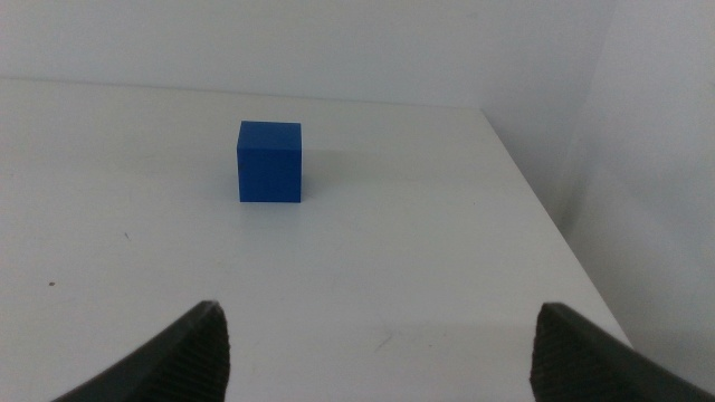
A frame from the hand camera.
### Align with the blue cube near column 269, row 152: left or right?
Left, that's it.

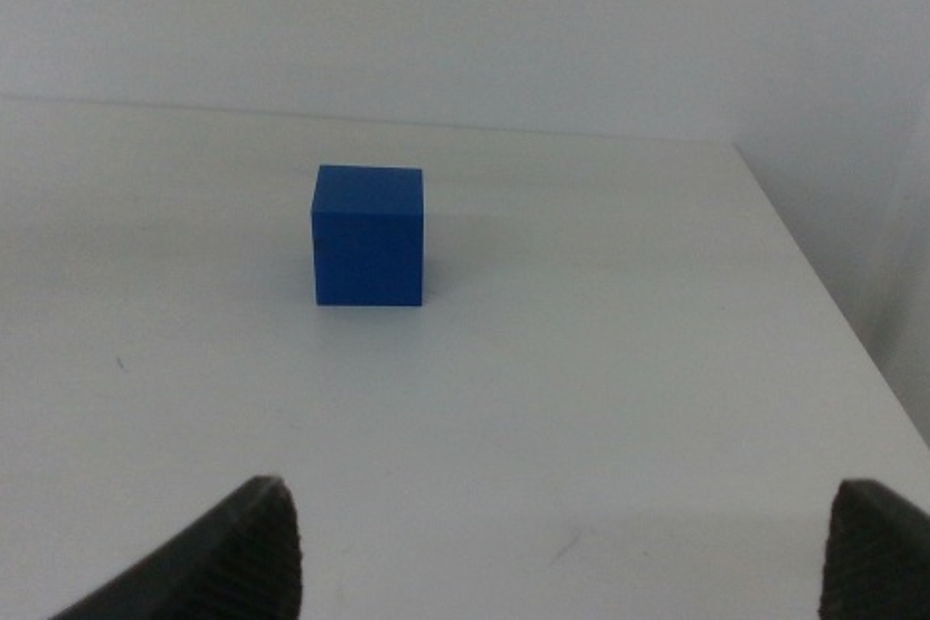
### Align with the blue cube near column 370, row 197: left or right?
Left, that's it.

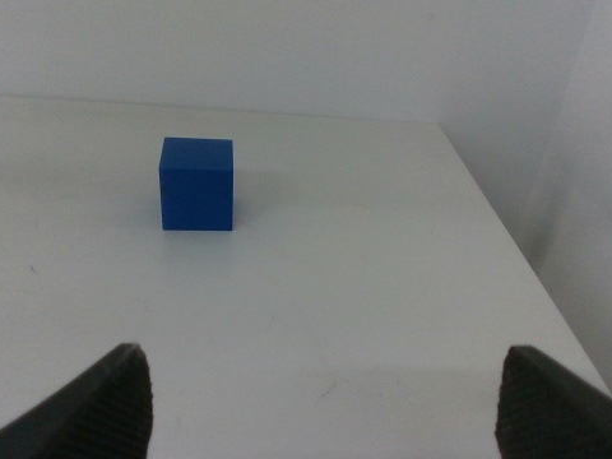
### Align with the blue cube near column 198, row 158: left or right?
Left, that's it.

